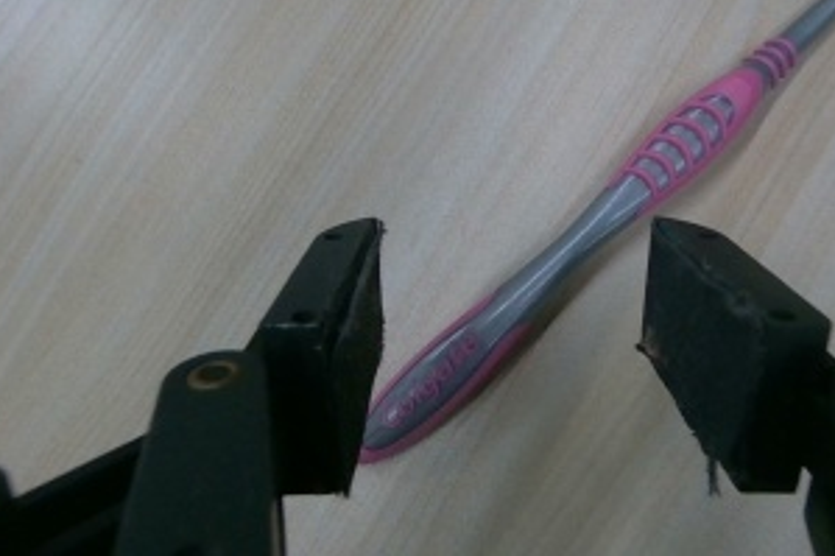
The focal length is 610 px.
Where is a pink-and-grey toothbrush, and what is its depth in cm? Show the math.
Pixel: (601, 222)
Endpoints: (643, 143), (683, 186)
Size in pixels = sqrt((683 - 643)**2 + (186 - 143)**2) = 59 px
Actual size ~ 1.3 cm
Distance = focal length * actual size / size in pixels = 610 * 1.3 / 59 = 13.4 cm
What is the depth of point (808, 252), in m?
0.128
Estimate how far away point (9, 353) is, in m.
0.163
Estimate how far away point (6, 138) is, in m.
0.180
